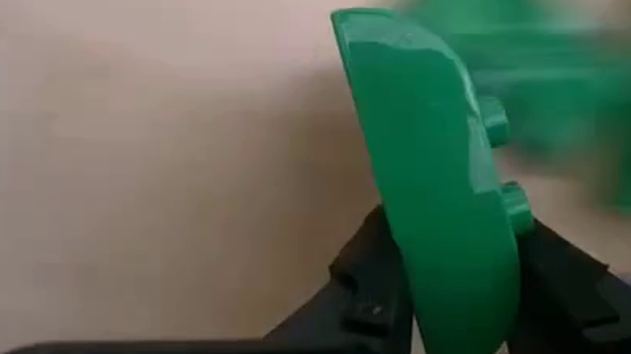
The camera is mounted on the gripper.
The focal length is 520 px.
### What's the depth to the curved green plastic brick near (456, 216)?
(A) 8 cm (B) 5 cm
A

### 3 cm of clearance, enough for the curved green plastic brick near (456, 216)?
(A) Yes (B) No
A

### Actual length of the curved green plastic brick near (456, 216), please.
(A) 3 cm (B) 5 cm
B

